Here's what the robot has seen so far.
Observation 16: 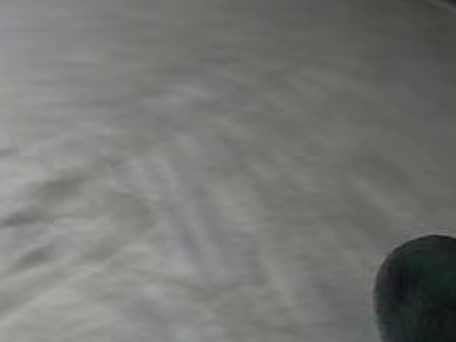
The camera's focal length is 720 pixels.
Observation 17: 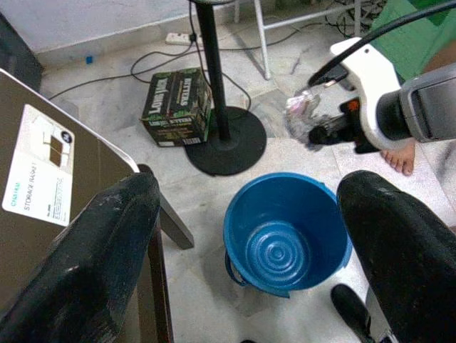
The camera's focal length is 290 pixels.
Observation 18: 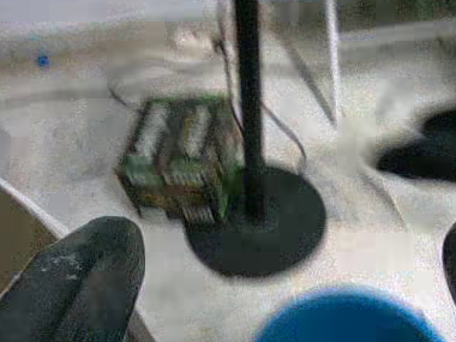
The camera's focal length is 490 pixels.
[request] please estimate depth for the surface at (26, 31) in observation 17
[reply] Measured from the camera, the surface at (26, 31) in observation 17 is 1117 mm away.
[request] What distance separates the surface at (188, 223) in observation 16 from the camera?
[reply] The surface at (188, 223) in observation 16 appears at a camera distance of 624 mm.
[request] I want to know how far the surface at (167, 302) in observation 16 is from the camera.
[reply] The surface at (167, 302) in observation 16 sits 517 mm from the camera.
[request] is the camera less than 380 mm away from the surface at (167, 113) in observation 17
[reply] nope
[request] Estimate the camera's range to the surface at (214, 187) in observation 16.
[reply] Judging by eye, the surface at (214, 187) in observation 16 is 694 mm from the camera.
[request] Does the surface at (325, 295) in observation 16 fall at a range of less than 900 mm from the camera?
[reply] yep
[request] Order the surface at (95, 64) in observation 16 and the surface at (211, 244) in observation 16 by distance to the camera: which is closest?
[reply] Comparing the surface at (95, 64) in observation 16 with the surface at (211, 244) in observation 16, the nearer to the camera is the surface at (211, 244) in observation 16.
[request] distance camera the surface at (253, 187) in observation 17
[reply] Along the camera's viewing axis, the surface at (253, 187) in observation 17 is 685 mm out.
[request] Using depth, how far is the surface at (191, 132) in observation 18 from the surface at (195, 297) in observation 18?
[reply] A straight line from the surface at (191, 132) in observation 18 to the surface at (195, 297) in observation 18 would be 309 mm long.
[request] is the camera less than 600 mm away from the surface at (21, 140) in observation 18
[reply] nope
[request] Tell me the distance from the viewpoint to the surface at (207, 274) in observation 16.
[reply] Along the camera's viewing axis, the surface at (207, 274) in observation 16 is 558 mm out.
